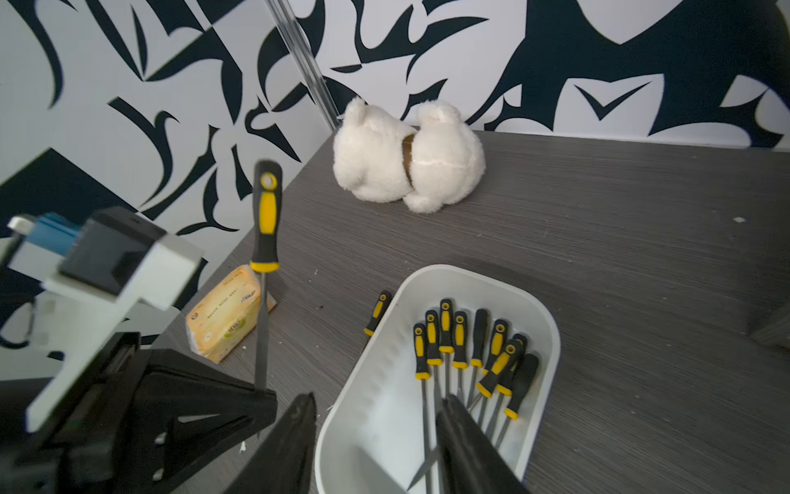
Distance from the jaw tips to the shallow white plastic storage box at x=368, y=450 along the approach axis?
0.117 meters.
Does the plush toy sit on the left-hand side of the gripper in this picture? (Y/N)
N.
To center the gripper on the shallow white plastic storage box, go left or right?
Left.
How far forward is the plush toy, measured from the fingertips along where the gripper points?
0.337 meters.
